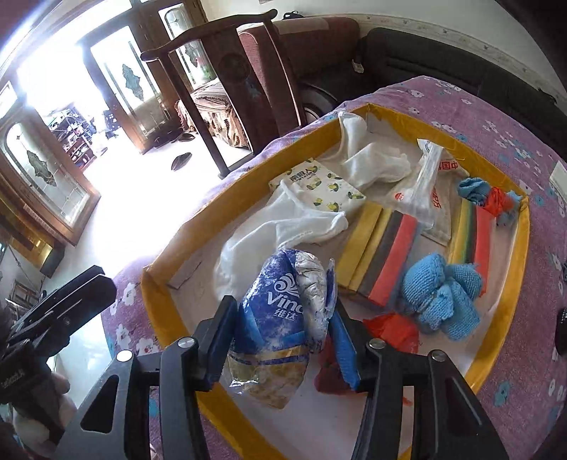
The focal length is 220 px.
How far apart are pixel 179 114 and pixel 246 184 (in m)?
2.58

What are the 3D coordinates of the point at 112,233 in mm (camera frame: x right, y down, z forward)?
(-1476, -98, 1504)

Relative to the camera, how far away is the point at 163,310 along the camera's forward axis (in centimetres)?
14.2

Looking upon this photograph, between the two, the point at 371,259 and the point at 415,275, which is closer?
the point at 415,275

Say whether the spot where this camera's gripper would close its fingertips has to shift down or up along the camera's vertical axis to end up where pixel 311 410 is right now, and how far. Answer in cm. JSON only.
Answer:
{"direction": "down", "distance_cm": 7.4}

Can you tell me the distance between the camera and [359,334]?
0.08 metres

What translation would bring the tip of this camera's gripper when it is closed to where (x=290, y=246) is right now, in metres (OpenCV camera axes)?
(0.005, -0.035, 0.011)

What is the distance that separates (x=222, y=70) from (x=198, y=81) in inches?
99.74

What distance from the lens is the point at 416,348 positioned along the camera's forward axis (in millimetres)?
98

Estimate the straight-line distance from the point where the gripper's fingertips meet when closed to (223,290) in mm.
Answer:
45

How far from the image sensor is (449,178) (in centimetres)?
16.6

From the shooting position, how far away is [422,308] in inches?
4.20

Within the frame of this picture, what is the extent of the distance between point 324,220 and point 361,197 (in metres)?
0.05

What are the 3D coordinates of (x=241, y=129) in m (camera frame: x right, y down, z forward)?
(-0.279, -0.835, 1.410)

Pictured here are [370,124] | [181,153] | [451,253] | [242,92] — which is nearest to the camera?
[451,253]

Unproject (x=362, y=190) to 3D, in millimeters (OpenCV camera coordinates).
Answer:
(73, -48, 179)

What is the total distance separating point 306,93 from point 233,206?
1211 mm

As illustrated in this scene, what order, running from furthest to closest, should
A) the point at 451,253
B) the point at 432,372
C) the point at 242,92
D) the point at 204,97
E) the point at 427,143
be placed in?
the point at 204,97
the point at 242,92
the point at 427,143
the point at 451,253
the point at 432,372

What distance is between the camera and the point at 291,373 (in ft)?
0.29

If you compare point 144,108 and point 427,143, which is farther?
point 144,108

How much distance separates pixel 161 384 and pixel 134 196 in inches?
86.64

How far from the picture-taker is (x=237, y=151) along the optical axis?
163.8cm

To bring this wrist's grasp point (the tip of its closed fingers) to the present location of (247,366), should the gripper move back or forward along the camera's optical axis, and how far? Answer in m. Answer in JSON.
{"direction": "back", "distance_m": 0.038}

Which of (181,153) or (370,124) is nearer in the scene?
(370,124)

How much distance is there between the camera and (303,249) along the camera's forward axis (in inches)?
6.03

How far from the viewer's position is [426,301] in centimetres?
10.5

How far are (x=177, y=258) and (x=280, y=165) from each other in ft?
0.41
